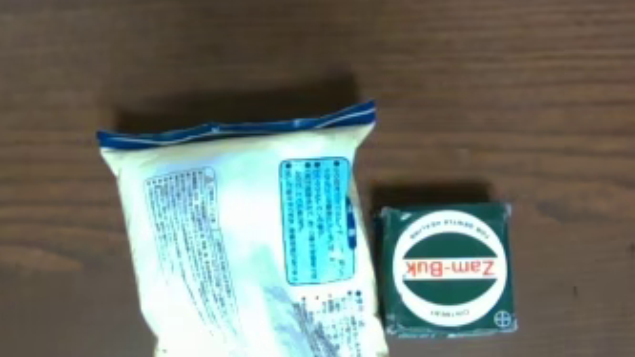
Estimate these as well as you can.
Input: Range to the surface at (35,115) in millimetres? Just the number.
Output: 322
Input: how about the surface at (489,174), is it farther than 700mm from the camera
Output: No
Input: Which one is more distant from the lens: the surface at (431,128) or the surface at (363,327)?
Output: surface at (431,128)
Input: What's the depth of the surface at (456,256) in this frame in millimetres? Just the number.
Output: 303
Input: Checking: how far is the surface at (250,226) from my camera right now in millimetres? Just the number.
Output: 283
Input: I'd like the distance from the camera to the surface at (468,209). Report lengths in millimetres. Just the number.
Output: 308
